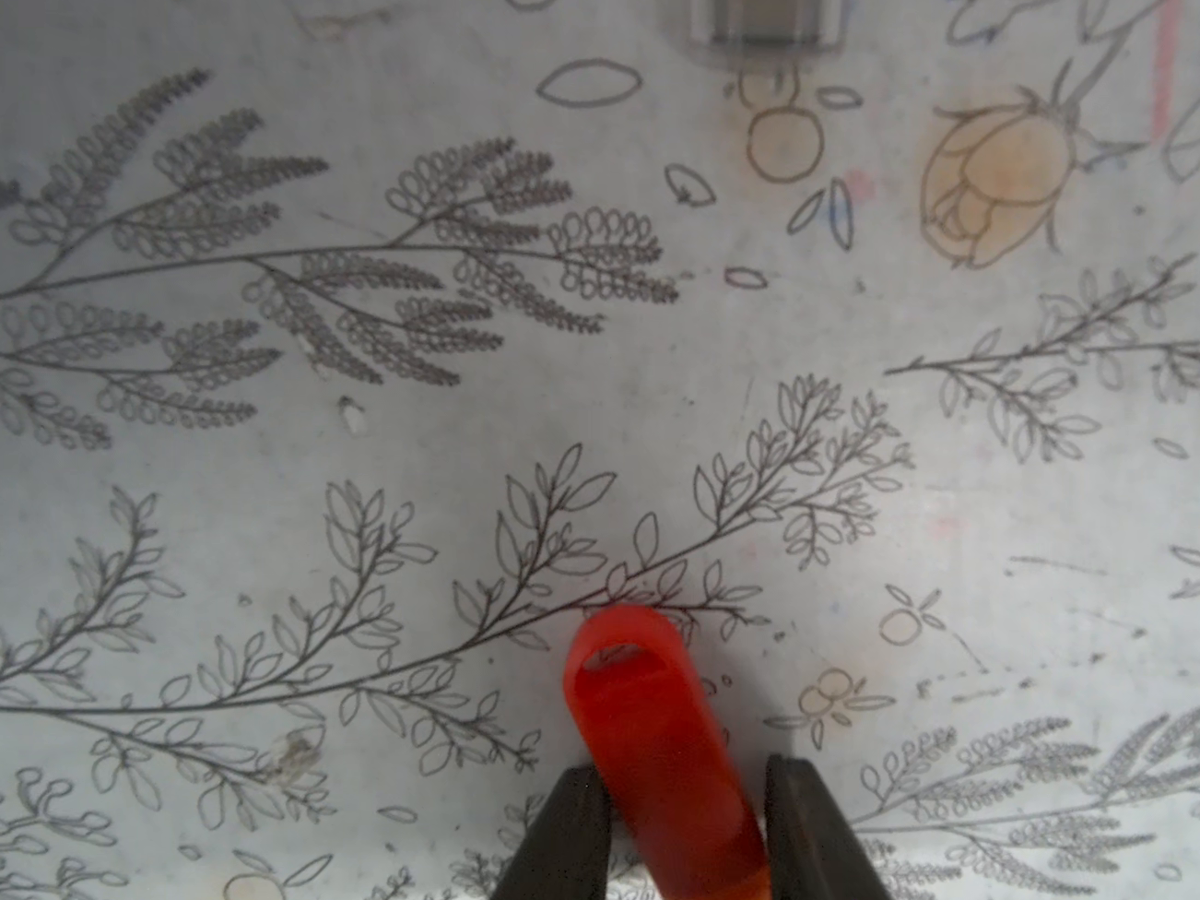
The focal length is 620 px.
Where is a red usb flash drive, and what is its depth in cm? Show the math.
Pixel: (633, 692)
Opposite edges: (624, 819), (735, 769)
Size in pixels = sqrt((735 - 624)^2 + (819 - 769)^2) = 122 px
True size: about 1.6 cm
Distance = focal length * true size / size in pixels = 620 * 1.6 / 122 = 8.1 cm
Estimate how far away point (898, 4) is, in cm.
6.6
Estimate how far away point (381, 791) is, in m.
0.090
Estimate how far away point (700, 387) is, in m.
0.077
